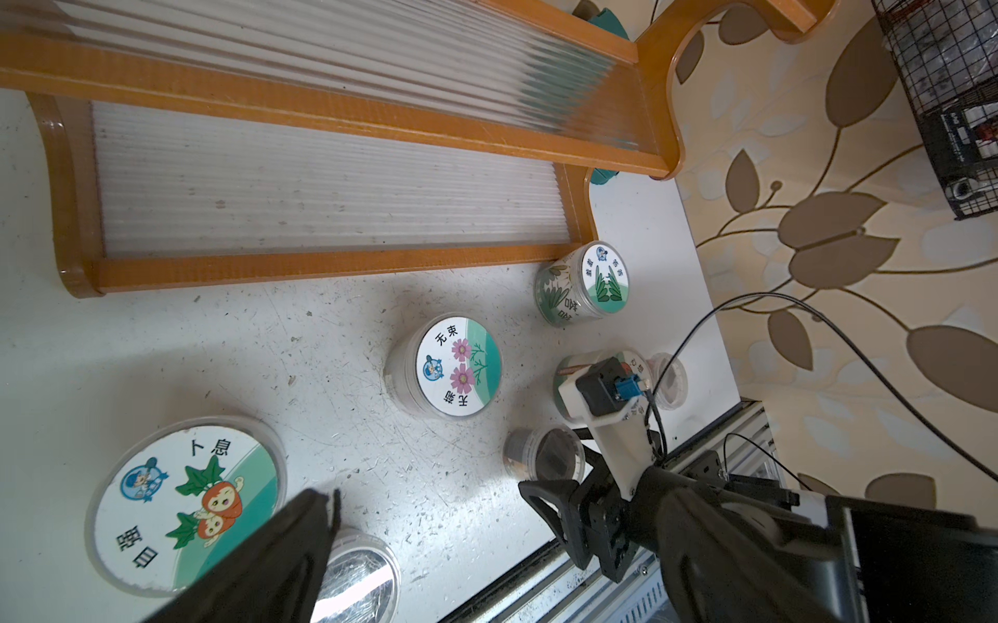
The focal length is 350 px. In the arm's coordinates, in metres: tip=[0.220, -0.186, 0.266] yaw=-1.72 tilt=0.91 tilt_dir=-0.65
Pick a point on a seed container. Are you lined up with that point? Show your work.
Seed container: at (546, 452)
Where the gripper would land if it went straight down: (343, 451)
Gap right in the picture ~ 0.182 m
Gap up in the picture ~ -0.004 m
Picture right, in the arm's axes = (cos(yaw), sin(yaw)) = (cos(-1.72), sin(-1.72)) = (-0.149, -0.989)
Picture up, in the arm's axes = (-sin(yaw), cos(yaw)) = (0.989, -0.149)
Move = gap right * picture right + gap up * picture up = 0.182 * (-0.149, -0.989) + (-0.004) * (0.989, -0.149) = (-0.031, -0.179) m
New position = tip + move = (0.220, -0.186) + (-0.031, -0.179) = (0.189, -0.365) m
Distance to move = sqrt((-0.031)**2 + (-0.179)**2) = 0.182 m
Lined up (within 0.02 m)? 0.182 >= 0.02, so no
